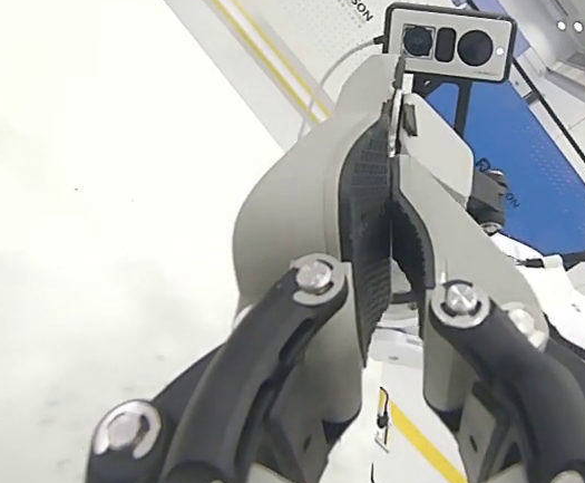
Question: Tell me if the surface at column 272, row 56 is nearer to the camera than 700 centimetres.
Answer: yes

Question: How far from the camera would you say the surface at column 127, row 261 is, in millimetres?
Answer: It's about 395 millimetres away.

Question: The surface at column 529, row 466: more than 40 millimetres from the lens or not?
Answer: yes

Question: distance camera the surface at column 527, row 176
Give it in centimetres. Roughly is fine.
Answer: Looks like 297 centimetres.

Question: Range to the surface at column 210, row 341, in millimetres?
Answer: Approximately 415 millimetres.

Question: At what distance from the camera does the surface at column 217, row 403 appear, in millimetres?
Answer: It's 79 millimetres away.

